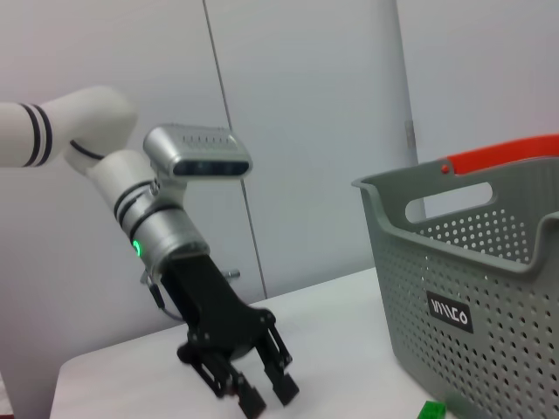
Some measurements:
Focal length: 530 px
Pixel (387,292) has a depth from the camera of 21.0 in.
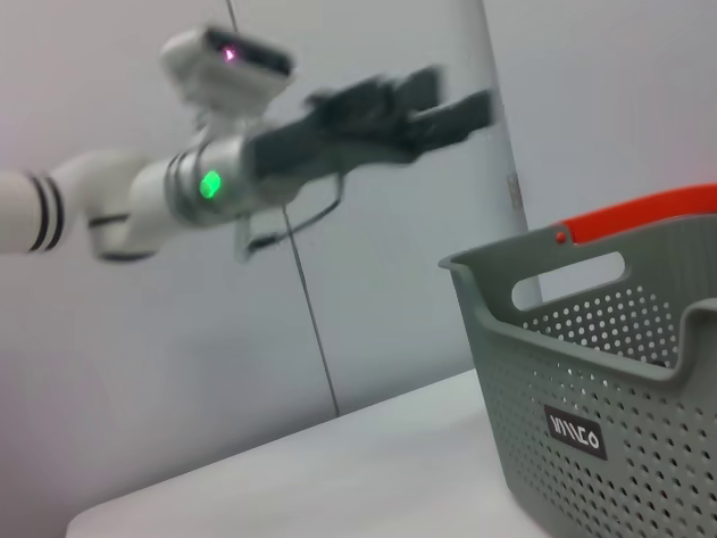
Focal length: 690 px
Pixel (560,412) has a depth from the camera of 16.5 in.
